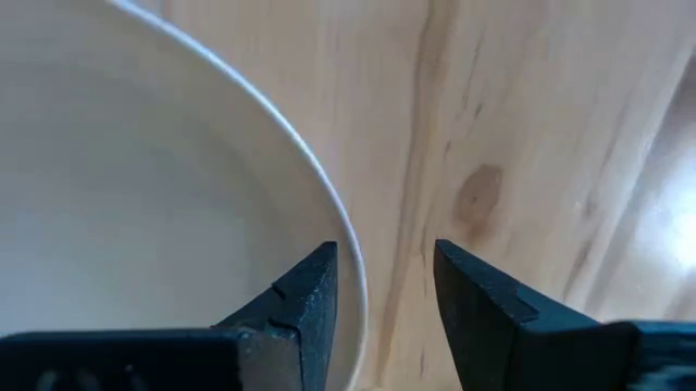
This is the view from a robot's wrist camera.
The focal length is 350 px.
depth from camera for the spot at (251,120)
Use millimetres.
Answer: Somewhere near 118mm.
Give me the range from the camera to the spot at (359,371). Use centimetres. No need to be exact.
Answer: Looks like 17cm.
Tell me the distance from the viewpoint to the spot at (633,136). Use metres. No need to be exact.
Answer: Its depth is about 0.13m.
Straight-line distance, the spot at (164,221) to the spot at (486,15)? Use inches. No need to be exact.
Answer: ~5in
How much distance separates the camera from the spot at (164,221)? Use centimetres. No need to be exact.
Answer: About 13cm from the camera.
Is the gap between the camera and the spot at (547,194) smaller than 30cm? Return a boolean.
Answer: true
